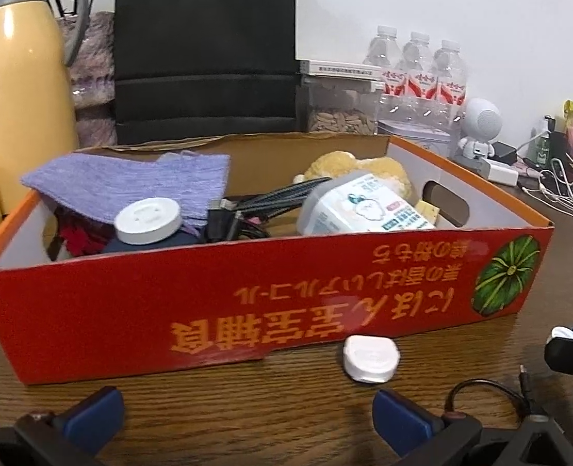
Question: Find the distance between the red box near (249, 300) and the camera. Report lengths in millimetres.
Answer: About 164 millimetres from the camera.

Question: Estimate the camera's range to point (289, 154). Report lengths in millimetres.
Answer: Roughly 380 millimetres from the viewpoint.

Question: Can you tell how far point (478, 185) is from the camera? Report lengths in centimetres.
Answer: The camera is 28.0 centimetres from point (478, 185).

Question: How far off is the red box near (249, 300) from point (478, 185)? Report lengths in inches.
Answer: About 8.6 inches apart.

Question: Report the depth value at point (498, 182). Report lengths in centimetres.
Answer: Its depth is about 57.7 centimetres.

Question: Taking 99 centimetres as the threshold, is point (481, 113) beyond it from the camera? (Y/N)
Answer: N

